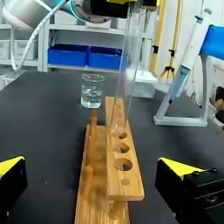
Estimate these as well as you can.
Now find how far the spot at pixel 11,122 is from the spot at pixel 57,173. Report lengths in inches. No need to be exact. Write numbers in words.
eight inches
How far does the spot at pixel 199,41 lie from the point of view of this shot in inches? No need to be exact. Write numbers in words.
thirteen inches
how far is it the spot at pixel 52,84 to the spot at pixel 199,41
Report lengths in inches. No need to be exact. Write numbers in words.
twenty inches
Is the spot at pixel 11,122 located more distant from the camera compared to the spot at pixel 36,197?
yes
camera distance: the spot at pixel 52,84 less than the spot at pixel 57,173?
no
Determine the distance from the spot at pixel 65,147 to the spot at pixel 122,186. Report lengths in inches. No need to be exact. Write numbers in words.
eight inches
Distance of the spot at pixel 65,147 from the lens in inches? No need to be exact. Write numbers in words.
thirteen inches
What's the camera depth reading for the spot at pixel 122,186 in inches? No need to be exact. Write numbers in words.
seven inches
